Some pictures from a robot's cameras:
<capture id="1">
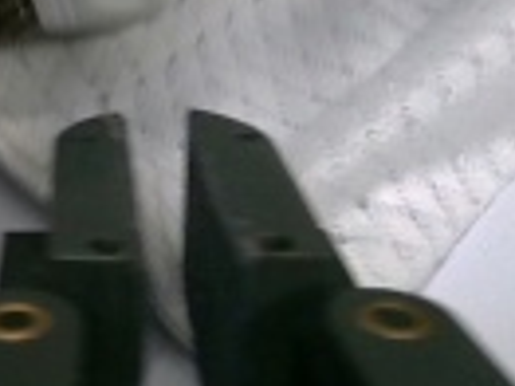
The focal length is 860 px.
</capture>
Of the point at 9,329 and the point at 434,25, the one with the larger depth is the point at 434,25.
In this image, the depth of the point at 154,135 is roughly 11.6 centimetres.
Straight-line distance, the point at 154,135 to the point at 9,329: 5.1 centimetres.
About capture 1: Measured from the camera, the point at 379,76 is 13.3 centimetres away.
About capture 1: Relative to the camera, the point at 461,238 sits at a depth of 12.1 centimetres.
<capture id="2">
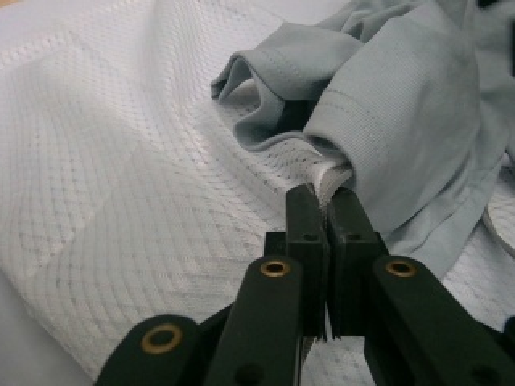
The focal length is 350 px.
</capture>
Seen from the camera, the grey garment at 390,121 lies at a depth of 10.2 centimetres.
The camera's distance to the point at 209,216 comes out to 17.9 centimetres.
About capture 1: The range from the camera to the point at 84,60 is 11.8 centimetres.
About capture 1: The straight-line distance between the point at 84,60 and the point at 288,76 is 3.1 centimetres.
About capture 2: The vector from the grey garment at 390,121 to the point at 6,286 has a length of 17.4 centimetres.
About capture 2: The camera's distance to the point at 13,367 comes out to 14.3 centimetres.
